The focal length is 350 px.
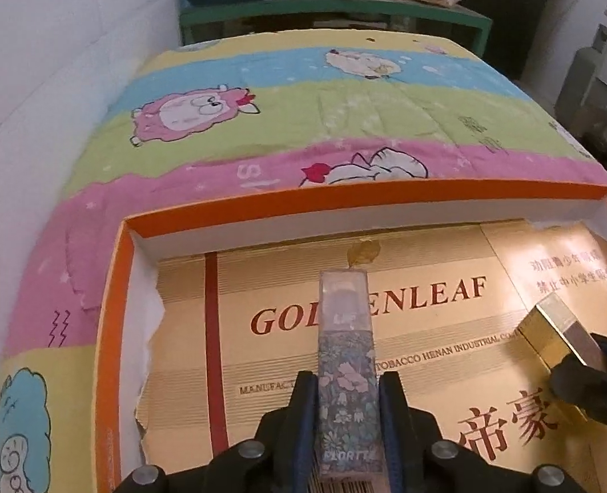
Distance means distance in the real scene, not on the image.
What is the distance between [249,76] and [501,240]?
11.51 inches

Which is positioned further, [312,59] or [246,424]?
[312,59]

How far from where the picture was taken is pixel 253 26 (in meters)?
1.238

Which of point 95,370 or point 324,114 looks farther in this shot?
point 324,114

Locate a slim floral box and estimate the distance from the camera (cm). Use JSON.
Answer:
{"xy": [345, 367], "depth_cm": 10.8}

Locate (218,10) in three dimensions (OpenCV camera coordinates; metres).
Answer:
(-0.219, -0.566, 0.681)

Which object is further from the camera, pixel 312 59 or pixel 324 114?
pixel 312 59

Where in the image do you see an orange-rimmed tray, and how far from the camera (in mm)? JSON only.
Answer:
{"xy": [367, 197], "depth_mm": 162}

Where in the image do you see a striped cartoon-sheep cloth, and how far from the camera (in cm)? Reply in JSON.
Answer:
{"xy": [333, 122], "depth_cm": 26.1}

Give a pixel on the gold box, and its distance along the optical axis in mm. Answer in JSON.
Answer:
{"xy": [555, 327], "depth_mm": 116}

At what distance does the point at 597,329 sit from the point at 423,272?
103 mm

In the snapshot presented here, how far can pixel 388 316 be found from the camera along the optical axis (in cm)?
14.4

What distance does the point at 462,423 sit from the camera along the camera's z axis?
0.108 meters

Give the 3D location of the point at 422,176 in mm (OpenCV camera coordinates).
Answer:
(75, -47, 213)

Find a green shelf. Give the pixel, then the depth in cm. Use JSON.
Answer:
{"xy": [333, 8], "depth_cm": 71.1}

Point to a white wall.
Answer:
(13, 93)

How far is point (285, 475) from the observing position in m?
0.067

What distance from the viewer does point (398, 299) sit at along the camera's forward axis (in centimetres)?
15.0

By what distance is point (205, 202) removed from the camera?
5.93 inches

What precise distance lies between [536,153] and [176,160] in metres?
0.291

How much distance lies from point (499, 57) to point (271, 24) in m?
1.355

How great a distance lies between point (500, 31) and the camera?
150.0cm

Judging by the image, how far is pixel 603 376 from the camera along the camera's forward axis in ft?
0.292
